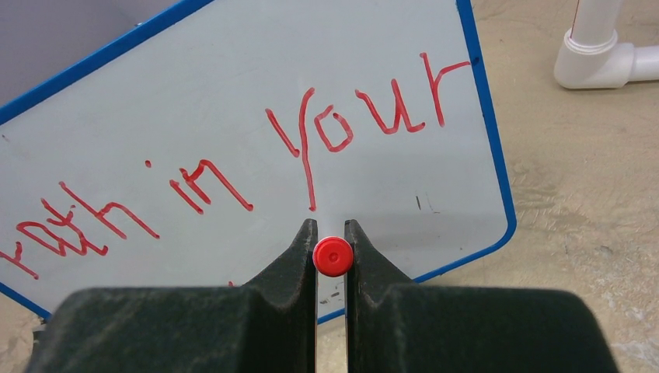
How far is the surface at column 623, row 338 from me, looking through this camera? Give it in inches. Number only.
7.9

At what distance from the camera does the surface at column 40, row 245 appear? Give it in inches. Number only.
7.3

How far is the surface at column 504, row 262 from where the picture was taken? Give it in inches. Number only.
9.5

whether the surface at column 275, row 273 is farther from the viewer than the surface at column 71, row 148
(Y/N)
N

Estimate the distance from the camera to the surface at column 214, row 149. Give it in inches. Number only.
6.7

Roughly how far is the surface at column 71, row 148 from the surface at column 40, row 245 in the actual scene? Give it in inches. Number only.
2.7

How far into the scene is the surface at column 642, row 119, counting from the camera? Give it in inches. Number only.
10.0

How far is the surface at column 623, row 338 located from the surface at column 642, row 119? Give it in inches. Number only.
6.5

